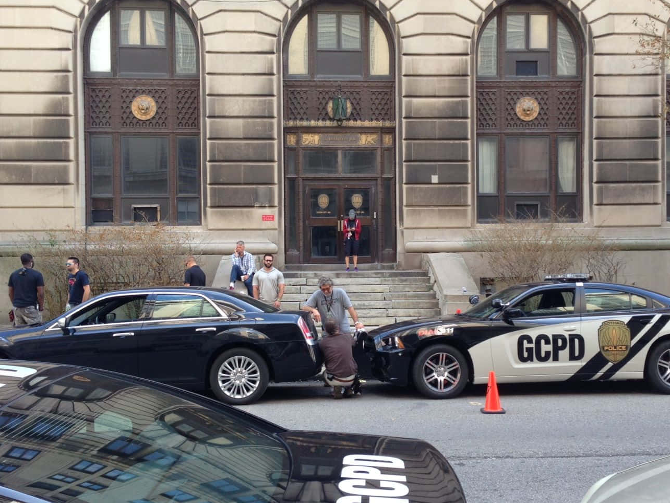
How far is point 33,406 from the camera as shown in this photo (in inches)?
111

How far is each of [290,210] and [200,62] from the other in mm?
4377

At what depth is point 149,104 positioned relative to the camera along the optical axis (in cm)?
2031

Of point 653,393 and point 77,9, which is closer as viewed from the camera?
point 653,393

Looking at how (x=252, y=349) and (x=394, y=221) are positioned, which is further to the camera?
(x=394, y=221)

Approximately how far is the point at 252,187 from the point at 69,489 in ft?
58.1

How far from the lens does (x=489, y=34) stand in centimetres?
2058

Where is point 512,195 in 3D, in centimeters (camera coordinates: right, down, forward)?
(472, -148, 2092)

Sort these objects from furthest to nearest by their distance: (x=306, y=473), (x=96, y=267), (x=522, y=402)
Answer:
(x=96, y=267)
(x=522, y=402)
(x=306, y=473)

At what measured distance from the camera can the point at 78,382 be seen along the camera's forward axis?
3.21 meters

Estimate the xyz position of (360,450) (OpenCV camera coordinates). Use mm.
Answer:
(117, 895, 3566)

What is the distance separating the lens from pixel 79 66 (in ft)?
64.9

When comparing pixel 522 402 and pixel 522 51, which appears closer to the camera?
pixel 522 402

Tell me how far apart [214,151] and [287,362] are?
34.2 ft

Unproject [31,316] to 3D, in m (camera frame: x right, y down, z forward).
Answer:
(-5.54, 1.18, 14.66)

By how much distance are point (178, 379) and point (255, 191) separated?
10031 mm

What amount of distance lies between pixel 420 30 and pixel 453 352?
11.7 m

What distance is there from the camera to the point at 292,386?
39.0ft

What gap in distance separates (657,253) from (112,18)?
590 inches

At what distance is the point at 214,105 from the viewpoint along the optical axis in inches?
778

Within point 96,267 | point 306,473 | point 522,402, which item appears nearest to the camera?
point 306,473

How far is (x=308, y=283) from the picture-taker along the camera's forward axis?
61.9 feet

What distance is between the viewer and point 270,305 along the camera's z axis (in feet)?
36.3
